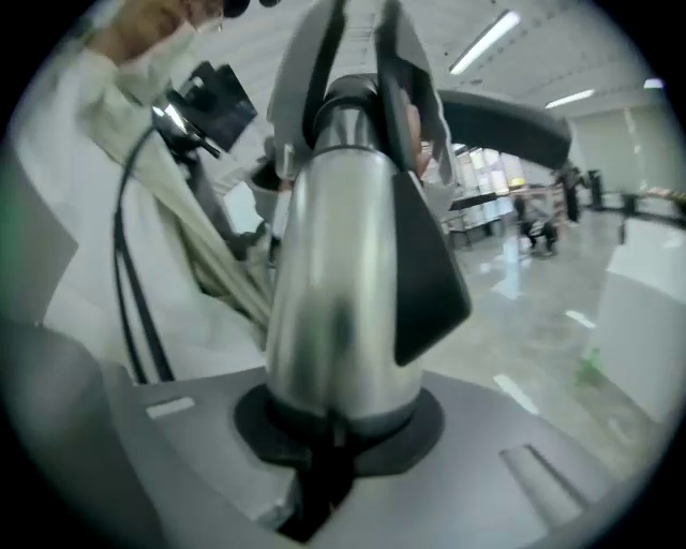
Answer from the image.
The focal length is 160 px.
which of the spot at pixel (465, 228) and the spot at pixel (441, 350) does the camera see from farther away
Reply in plain English.
It would be the spot at pixel (465, 228).
The spot at pixel (483, 312) is less than 57 centimetres from camera, true? Answer yes or no.
No
Need depth of the spot at pixel (443, 343) from the camera. Report lengths in cm. Reply in plain English.
102.6 centimetres.
What distance is there between the spot at pixel (441, 350) and the spot at pixel (483, 312), in cm? Reply in plain English.
Straight line: 54.9 centimetres.
Say how far the spot at pixel (443, 343) is from the spot at pixel (465, 228). Report lengths in cm. Reply in plain English.
Somewhere around 228.2 centimetres.
